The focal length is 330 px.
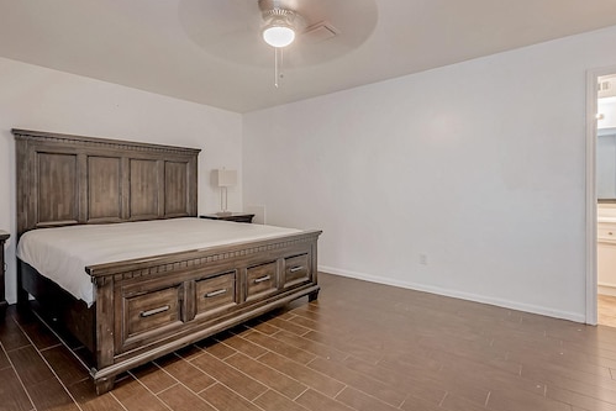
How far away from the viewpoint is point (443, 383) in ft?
7.08

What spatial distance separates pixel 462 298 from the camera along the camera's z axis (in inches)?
148

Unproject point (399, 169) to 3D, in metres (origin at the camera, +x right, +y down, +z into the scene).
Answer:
(1.10, -0.45, 4.13)

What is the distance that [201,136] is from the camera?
514 cm

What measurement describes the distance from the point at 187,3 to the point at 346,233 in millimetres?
3302

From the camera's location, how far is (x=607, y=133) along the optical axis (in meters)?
4.39

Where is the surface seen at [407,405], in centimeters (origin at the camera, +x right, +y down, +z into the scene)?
(54, 110, 193)

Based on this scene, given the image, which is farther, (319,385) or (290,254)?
(290,254)

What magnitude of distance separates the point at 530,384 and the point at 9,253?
4585 millimetres

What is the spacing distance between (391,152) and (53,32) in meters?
3.65

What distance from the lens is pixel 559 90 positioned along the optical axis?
3151mm

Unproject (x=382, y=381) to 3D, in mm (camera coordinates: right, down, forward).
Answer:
(448, 1085, 2150)

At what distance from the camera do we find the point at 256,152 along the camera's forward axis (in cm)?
562

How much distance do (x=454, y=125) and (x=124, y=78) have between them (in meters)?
3.89

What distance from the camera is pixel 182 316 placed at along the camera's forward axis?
2.37 metres

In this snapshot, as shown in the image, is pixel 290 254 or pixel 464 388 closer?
pixel 464 388

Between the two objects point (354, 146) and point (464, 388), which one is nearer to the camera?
point (464, 388)

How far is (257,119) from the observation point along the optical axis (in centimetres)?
556

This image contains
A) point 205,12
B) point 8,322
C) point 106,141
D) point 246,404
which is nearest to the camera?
point 246,404

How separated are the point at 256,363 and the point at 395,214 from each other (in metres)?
2.55

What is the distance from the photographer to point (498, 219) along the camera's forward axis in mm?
3521

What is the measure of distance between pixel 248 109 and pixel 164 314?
399 centimetres

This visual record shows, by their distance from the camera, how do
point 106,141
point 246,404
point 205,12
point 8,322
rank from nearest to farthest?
1. point 246,404
2. point 205,12
3. point 8,322
4. point 106,141
